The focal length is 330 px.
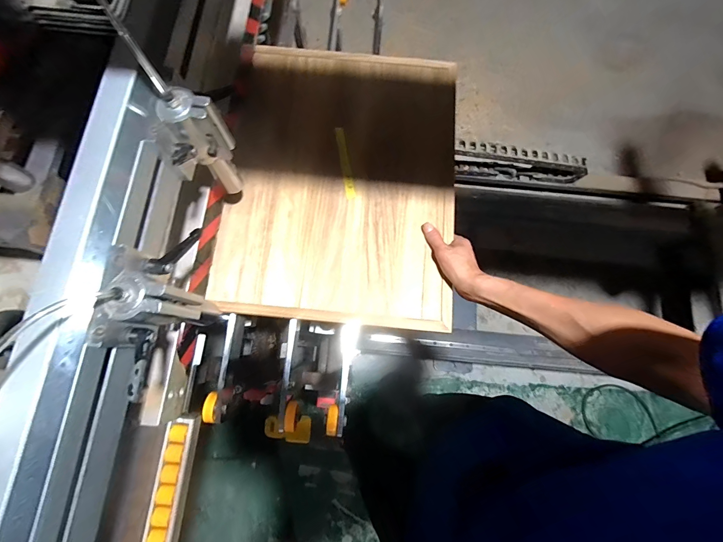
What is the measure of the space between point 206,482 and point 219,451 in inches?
5.34

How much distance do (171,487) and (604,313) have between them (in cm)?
66.8

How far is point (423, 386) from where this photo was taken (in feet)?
4.608

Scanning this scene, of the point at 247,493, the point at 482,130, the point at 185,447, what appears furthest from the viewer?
the point at 482,130

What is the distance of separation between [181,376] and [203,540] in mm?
1176

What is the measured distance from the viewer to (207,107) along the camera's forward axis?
0.375m

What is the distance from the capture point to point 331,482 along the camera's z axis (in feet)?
4.235

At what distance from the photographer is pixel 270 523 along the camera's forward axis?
125.7 cm

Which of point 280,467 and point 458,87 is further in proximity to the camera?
point 458,87

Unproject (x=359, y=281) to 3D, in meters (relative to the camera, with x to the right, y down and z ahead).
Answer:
(-0.004, 0.016, 0.564)

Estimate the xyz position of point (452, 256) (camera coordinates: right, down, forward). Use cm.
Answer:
(15.2, -2.6, 54.9)

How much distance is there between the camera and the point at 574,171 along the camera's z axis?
58.93 inches

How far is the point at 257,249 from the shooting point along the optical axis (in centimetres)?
57.5

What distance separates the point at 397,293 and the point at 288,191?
271 millimetres

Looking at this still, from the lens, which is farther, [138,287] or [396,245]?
[396,245]

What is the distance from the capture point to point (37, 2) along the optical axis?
0.640 m

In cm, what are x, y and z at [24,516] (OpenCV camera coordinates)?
(-27.7, 20.1, 27.0)

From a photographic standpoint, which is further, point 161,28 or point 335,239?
point 335,239

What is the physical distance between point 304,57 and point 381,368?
1154 mm

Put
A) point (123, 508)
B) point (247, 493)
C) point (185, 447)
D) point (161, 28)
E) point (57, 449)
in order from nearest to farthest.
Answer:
point (57, 449)
point (161, 28)
point (123, 508)
point (185, 447)
point (247, 493)

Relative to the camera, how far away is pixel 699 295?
156.8cm

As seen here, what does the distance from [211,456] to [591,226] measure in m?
1.913

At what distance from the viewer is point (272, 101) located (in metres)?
0.637
